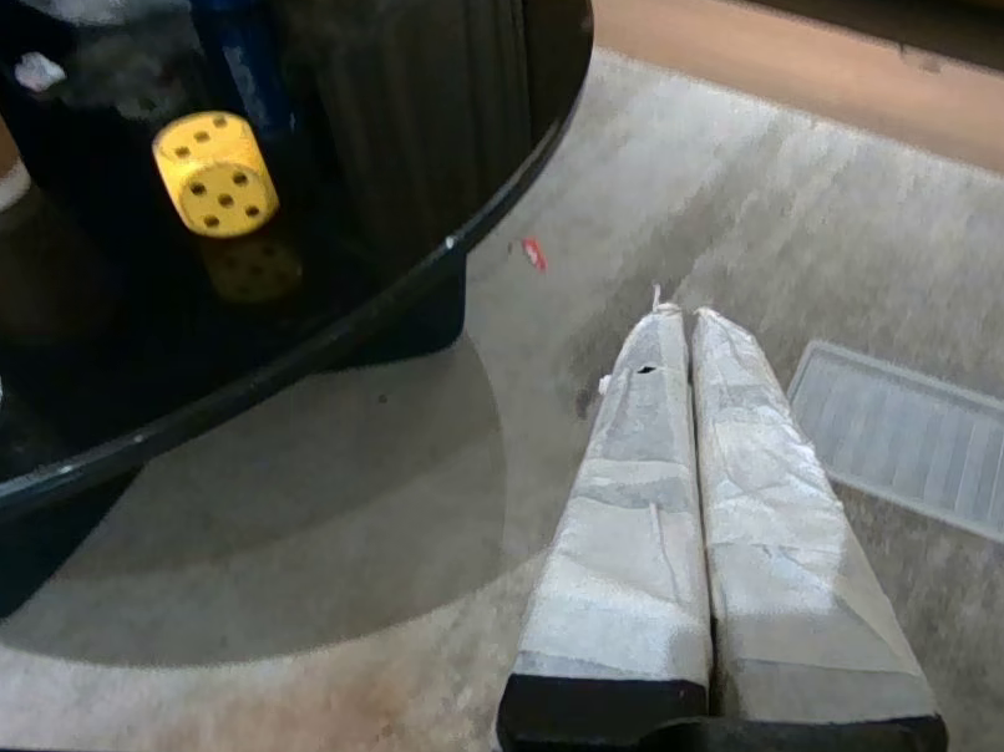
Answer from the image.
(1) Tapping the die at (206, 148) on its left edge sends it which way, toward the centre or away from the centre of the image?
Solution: toward the centre
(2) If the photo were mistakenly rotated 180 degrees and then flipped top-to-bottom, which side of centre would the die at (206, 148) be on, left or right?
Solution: right
